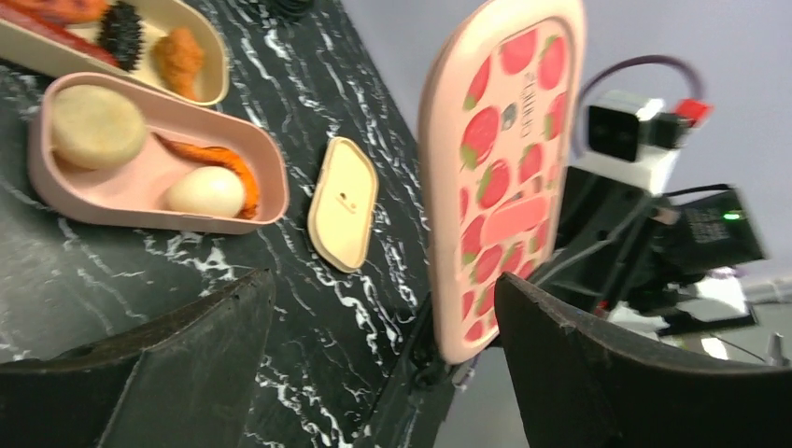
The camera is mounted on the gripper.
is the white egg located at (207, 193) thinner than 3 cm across no
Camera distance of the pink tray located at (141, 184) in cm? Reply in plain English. The range from the camera to the pink tray located at (141, 184) is 31.9 cm.
